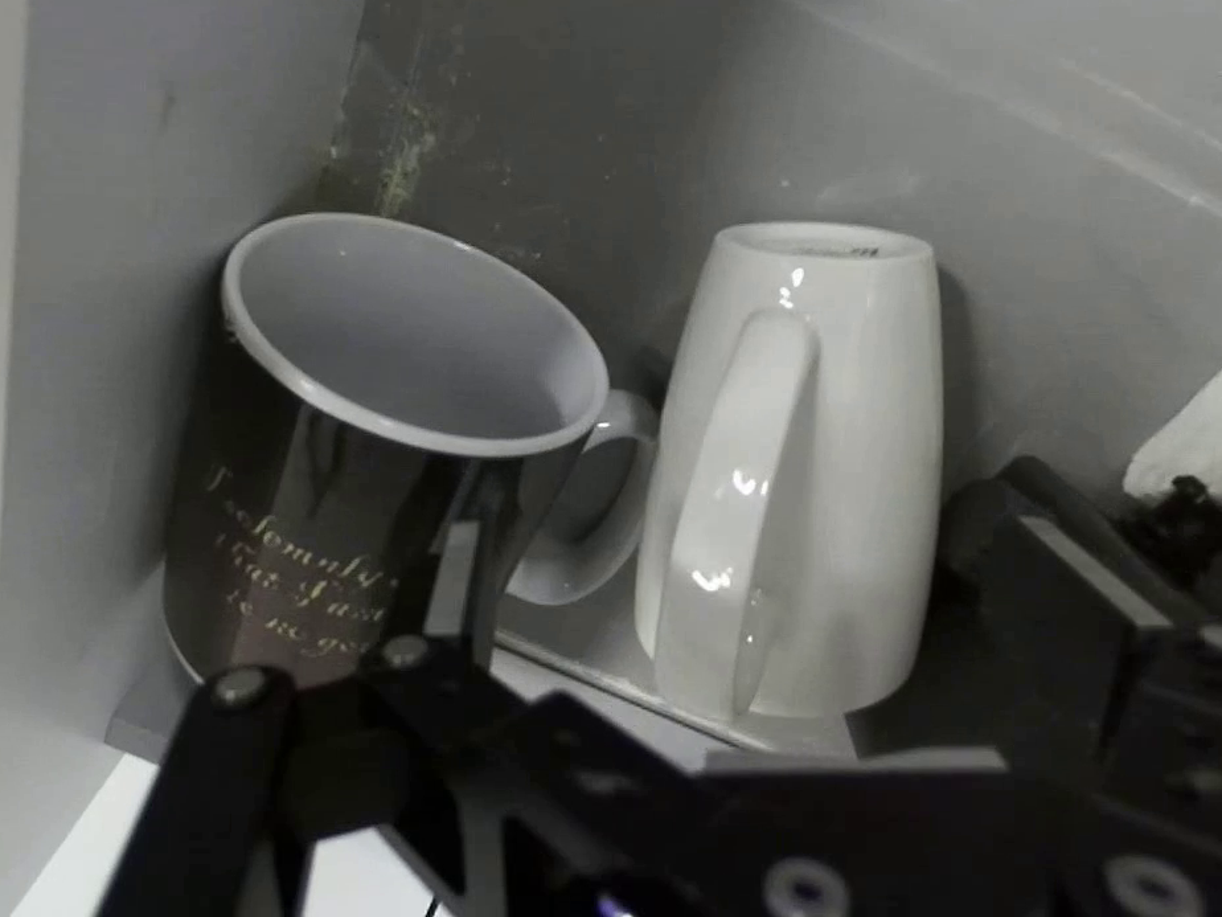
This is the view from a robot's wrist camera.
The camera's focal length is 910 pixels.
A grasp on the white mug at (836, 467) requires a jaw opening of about 6.4 centimetres.
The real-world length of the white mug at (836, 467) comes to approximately 11.3 centimetres.
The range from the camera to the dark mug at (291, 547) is 18.8 centimetres.
